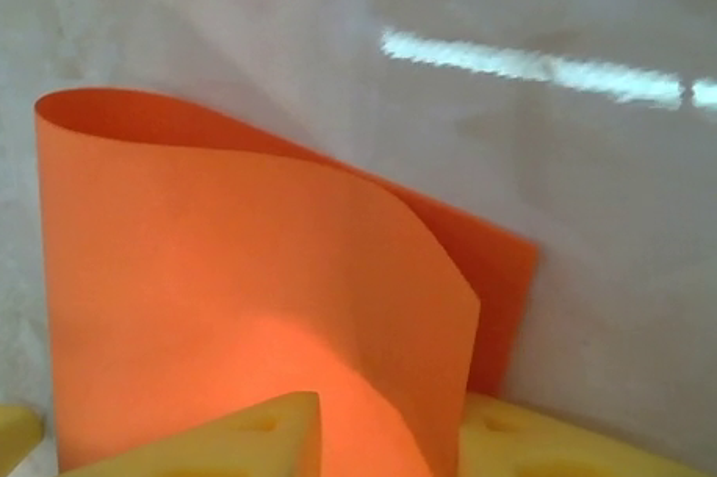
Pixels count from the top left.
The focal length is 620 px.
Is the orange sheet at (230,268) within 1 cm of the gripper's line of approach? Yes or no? No
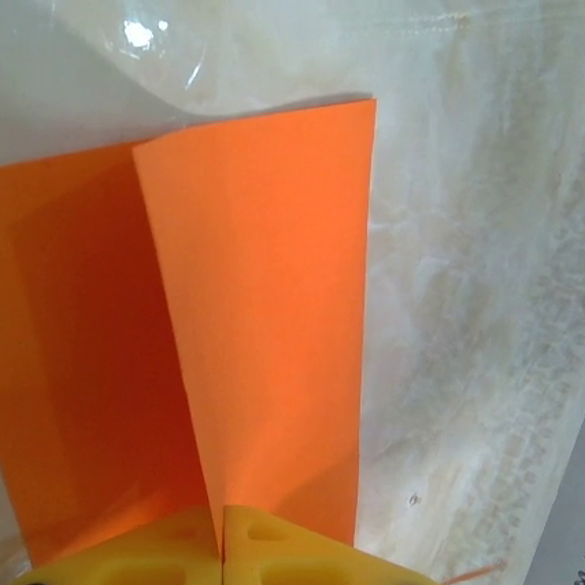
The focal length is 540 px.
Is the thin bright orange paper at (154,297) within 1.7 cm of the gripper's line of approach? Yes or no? No
